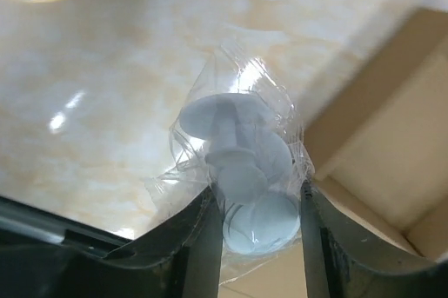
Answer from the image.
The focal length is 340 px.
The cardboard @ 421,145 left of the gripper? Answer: No.
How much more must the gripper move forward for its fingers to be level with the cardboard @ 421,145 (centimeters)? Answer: 19
